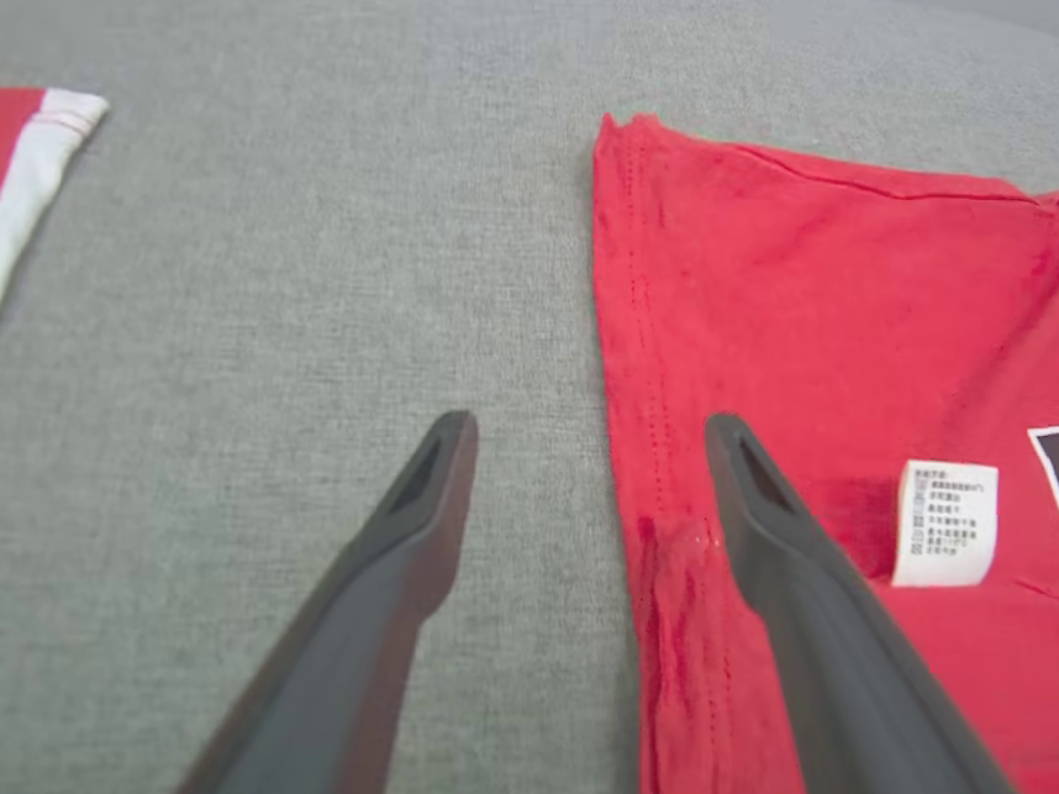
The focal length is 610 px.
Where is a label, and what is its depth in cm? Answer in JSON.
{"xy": [944, 488], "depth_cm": 15.0}
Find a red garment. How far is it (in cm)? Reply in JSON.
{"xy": [917, 315], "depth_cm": 20.5}
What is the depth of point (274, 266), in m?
0.18
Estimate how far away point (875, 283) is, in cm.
20.7
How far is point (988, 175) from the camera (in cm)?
24.8
